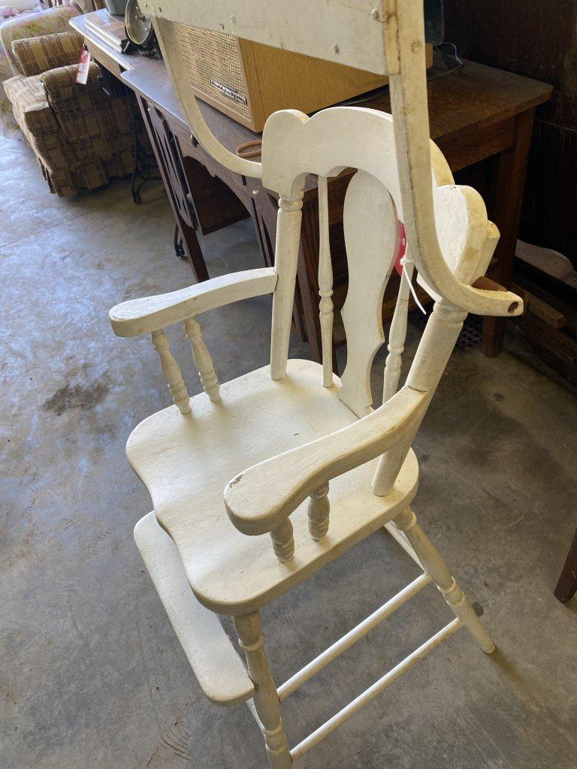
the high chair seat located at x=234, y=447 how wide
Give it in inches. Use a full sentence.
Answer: The estimated width of the high chair seat located at x=234, y=447 is 14.7 inches.
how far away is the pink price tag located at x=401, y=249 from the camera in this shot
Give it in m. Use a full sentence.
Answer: The depth of the pink price tag located at x=401, y=249 is 1.016 metres.
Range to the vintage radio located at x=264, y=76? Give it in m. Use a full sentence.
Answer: Relative to the camera, the vintage radio located at x=264, y=76 sits at a depth of 1.263 metres.
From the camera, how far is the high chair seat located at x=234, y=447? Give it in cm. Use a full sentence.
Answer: The distance from the camera to the high chair seat located at x=234, y=447 is 110.3 centimetres.
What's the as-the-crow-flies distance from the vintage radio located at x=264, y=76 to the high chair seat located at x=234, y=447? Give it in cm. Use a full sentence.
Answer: The Euclidean distance from the vintage radio located at x=264, y=76 to the high chair seat located at x=234, y=447 measures 62.5 centimetres.
